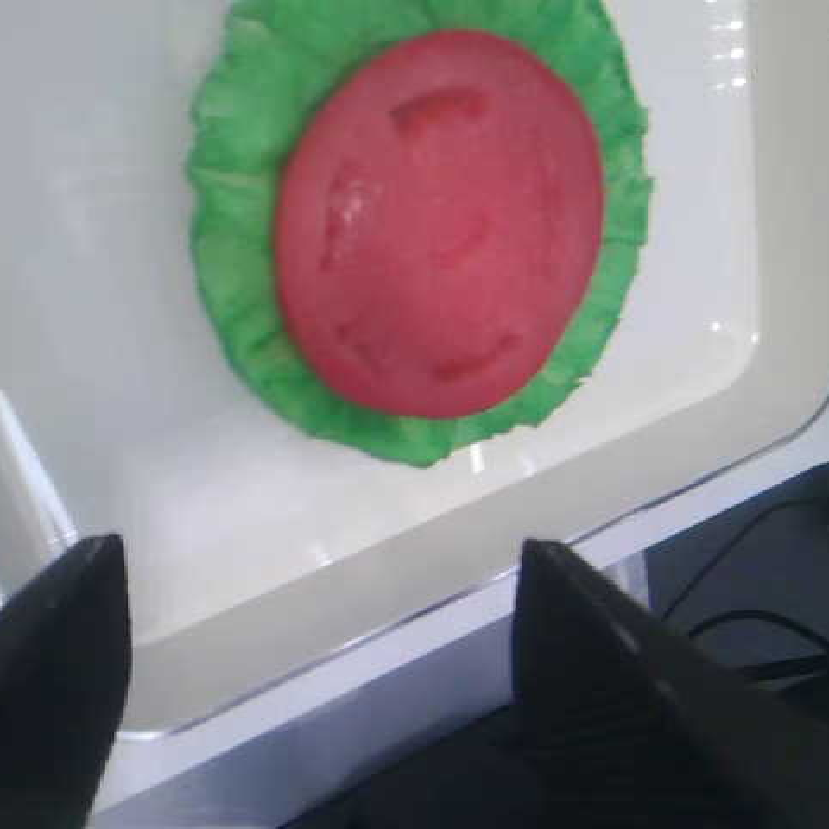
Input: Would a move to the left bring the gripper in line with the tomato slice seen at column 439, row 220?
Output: no
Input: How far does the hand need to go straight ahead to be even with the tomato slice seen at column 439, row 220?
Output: Approx. 78 millimeters.
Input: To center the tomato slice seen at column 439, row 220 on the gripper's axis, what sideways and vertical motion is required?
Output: Right by 26 millimeters / up by 35 millimeters.
